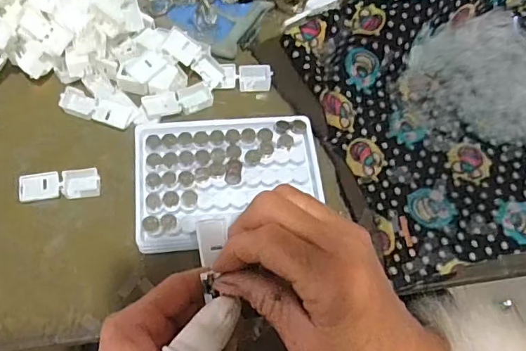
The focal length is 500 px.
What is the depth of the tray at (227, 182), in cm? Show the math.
Opposite edges: (135, 186), (323, 186)
True size ≈ 13.4 cm
Size in pixels = 323 - 135 = 188 px
Distance = focal length · true size / size in pixels = 500 · 13.4 / 188 = 35.6 cm
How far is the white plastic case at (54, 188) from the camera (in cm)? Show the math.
Opposite edges: (18, 190), (100, 182)
True size ≈ 6.0 cm
Size in pixels = √((100 - 18)² + (190 - 182)²) = 82 px
Distance = focal length · true size / size in pixels = 500 · 6.0 / 82 = 36.6 cm
